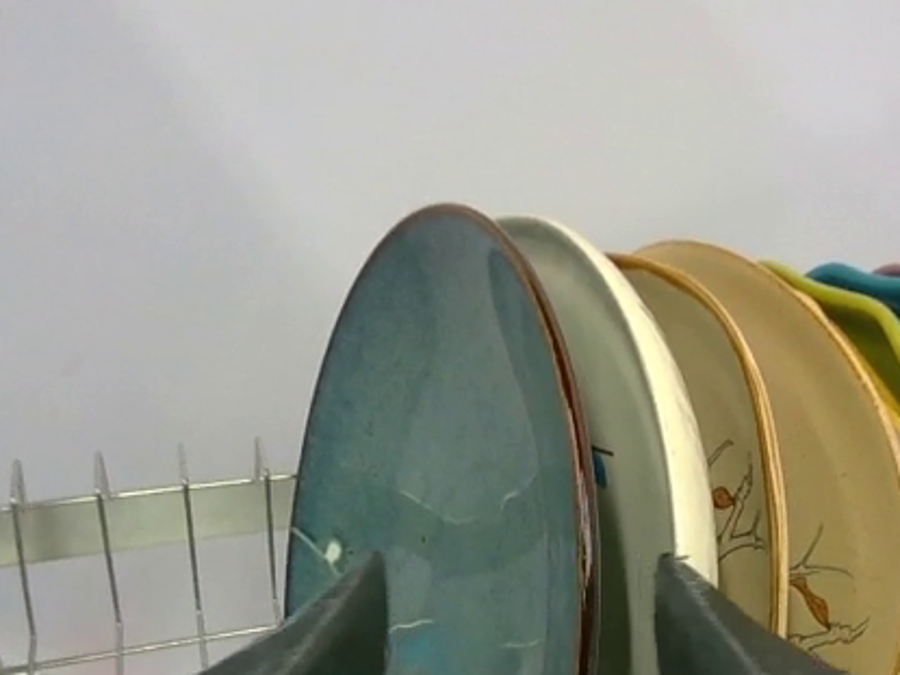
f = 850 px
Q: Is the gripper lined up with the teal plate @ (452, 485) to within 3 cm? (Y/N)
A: N.
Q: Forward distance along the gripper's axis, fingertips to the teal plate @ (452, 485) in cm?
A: 7.0
